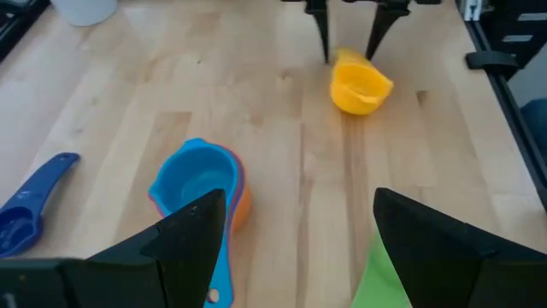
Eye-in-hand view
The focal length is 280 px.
**Question:** Could you work out the 3D offset from the gripper's fingertips to the glossy yellow cup? Three numbers please, in mm, along the camera axes: x right, y up, z backward.
**Answer:** (94, 104, -225)

**Question:** To reach the blue handle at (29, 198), what x, y, z offset in mm should be added to the fingertip position? Axes are the camera's: x right, y up, z backward.
**Answer:** (-271, -25, -180)

